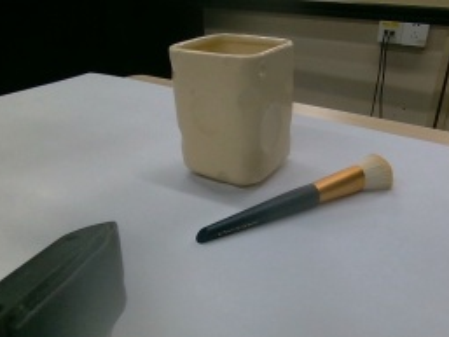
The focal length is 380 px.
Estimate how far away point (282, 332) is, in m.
0.202
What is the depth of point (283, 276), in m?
0.236
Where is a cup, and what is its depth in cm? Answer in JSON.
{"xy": [231, 67], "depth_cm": 26.6}
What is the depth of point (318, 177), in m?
0.342
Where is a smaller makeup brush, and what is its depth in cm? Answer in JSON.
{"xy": [367, 177], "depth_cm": 31.3}
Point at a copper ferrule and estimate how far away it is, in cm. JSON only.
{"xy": [343, 184], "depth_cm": 30.5}
